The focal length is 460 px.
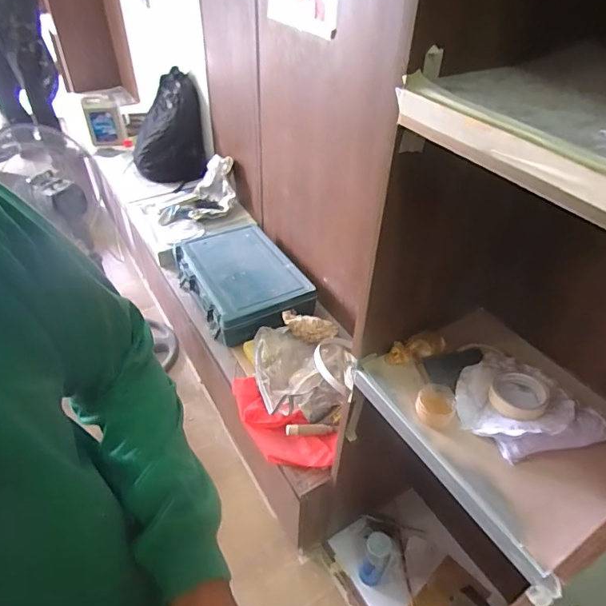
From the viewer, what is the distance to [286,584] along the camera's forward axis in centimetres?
134.5

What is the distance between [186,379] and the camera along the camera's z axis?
73.47 inches

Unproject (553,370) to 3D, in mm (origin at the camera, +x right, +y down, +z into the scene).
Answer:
(464, 125, 855)

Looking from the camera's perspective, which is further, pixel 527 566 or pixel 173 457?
pixel 527 566

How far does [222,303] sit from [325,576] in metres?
0.871

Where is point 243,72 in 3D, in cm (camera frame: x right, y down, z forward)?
(-22.0, -84.8, 169.6)

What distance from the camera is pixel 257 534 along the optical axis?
1449 mm

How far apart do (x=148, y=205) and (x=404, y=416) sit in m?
1.616

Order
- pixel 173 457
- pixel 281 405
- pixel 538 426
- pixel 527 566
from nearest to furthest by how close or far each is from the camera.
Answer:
pixel 173 457 < pixel 527 566 < pixel 538 426 < pixel 281 405

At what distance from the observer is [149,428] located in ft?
1.246

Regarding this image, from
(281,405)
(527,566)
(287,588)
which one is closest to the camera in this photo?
(527,566)

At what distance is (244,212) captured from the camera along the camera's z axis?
77.25 inches

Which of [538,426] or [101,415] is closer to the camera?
[101,415]

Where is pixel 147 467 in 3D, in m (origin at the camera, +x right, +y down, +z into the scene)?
(-0.123, 0.130, 0.361)

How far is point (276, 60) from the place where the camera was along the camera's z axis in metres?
1.459

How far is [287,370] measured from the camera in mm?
1321

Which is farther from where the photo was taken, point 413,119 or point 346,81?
point 346,81

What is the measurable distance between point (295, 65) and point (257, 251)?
23.88 inches

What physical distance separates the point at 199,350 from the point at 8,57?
173.0cm

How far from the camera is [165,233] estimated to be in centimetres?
188.3

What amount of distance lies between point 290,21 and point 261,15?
172 mm

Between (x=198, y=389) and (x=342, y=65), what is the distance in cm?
125.0

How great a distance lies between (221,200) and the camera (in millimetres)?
1930
